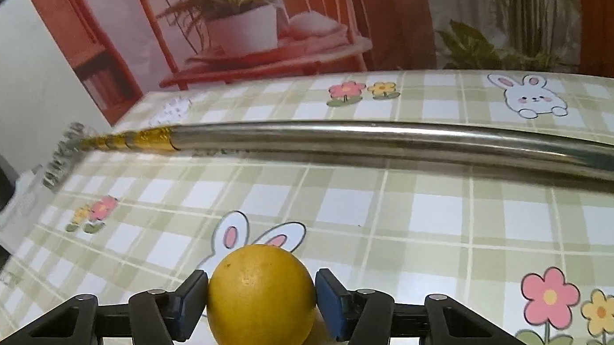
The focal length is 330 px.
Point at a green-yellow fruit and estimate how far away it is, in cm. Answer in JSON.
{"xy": [260, 290], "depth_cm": 12.3}
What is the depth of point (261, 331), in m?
0.119
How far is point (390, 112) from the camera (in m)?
0.284
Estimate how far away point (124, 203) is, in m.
0.333
